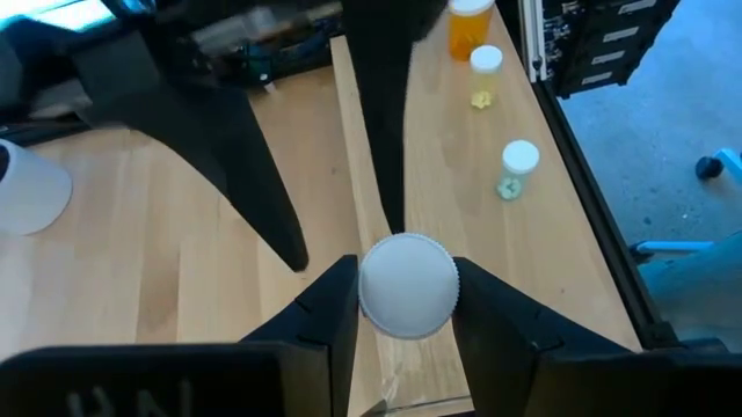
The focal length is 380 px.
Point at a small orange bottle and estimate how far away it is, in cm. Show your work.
Pixel: (467, 29)
Edge pixels: (450, 30), (487, 30)
Span in pixels = 487 - 450 = 37 px
True span ~ 3.8 cm
Depth = focal length * true span / span in pixels = 380 * 3.8 / 37 = 39.0 cm
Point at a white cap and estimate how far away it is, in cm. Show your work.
Pixel: (408, 276)
Edge pixels: (409, 233), (409, 338)
Span in pixels = 338 - 233 = 105 px
True span ~ 2.7 cm
Depth = focal length * true span / span in pixels = 380 * 2.7 / 105 = 9.8 cm
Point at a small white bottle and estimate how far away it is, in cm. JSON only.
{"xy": [522, 151], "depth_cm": 28.7}
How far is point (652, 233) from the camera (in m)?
1.129
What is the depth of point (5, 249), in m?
0.469
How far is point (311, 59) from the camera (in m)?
0.488
